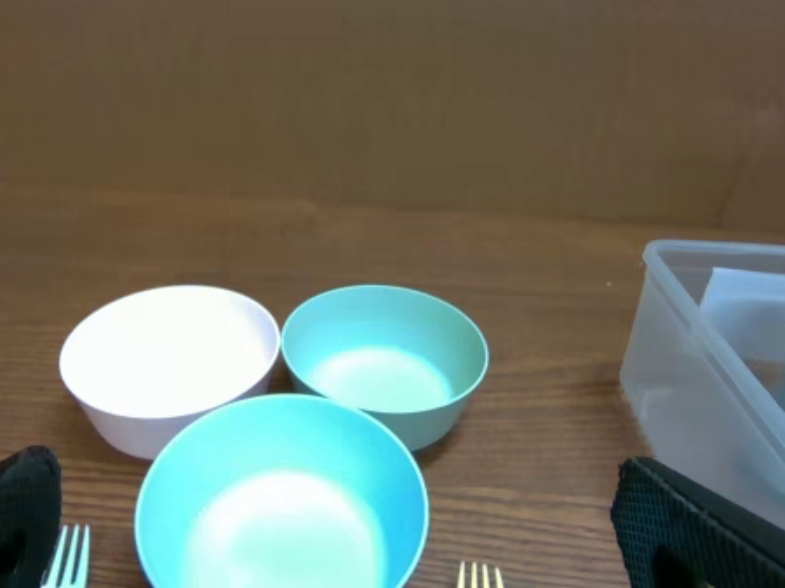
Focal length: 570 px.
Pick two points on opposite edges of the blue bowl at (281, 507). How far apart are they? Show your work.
Real size ~ 11.9 cm
Edges: (140, 491), (425, 491)
Apparent size = 425 - 140 = 285 px
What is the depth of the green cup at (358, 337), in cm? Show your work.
Real size ~ 11.7 cm
Edges: (300, 306), (467, 396)
Apparent size = sqrt((467 - 300)**2 + (396 - 306)**2) = 190 px
Distance = focal length * real size / apparent size = 570 * 11.7 / 190 = 35.1 cm
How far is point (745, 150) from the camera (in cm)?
56.5
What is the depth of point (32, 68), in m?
0.572
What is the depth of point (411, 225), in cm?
58.1
